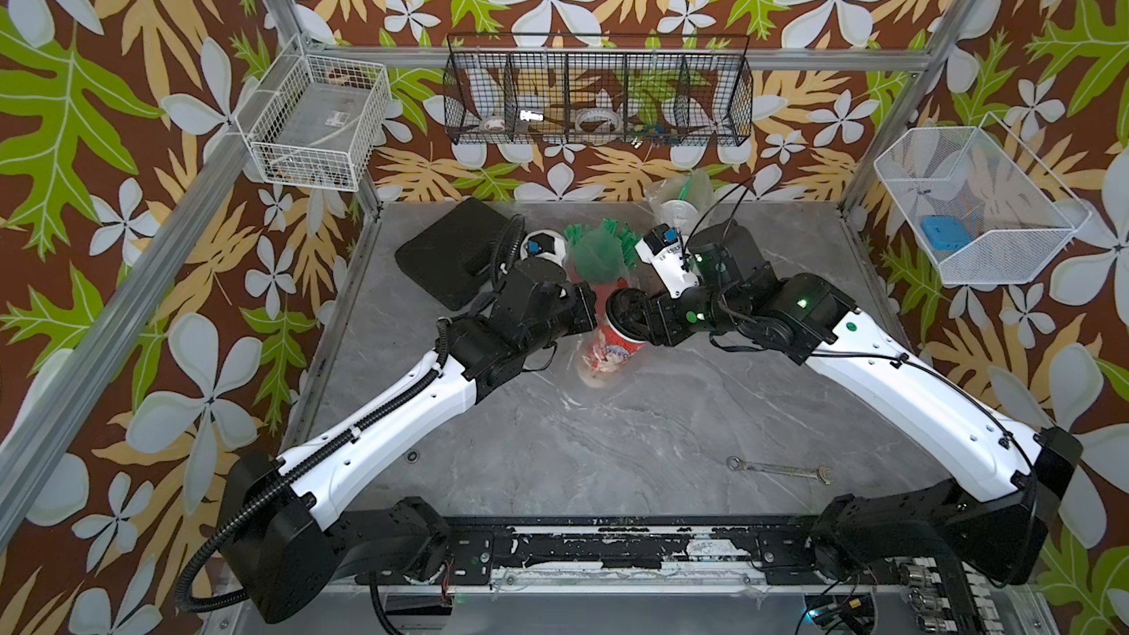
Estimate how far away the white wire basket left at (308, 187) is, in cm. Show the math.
Opposite edges: (262, 182), (355, 192)
Actual size ≈ 14.7 cm
Size in the image = sqrt((355 - 262)^2 + (192 - 182)^2) = 94 px
Focal length ≈ 500 px
Depth = focal length * actual size / size in the image = 500 * 14.7 / 94 = 78.2 cm
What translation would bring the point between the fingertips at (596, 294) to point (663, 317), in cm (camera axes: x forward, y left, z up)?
-16.0, -7.9, -1.6
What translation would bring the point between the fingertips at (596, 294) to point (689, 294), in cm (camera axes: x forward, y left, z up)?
-15.6, -11.3, 1.3
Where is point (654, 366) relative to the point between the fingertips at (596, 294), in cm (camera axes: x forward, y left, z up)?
18.7, -11.7, -15.4
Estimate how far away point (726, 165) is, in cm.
118.7
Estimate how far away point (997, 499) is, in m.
0.412
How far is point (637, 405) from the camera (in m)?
0.916
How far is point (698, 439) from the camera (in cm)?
87.6
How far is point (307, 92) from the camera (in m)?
0.921
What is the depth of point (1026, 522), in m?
0.383
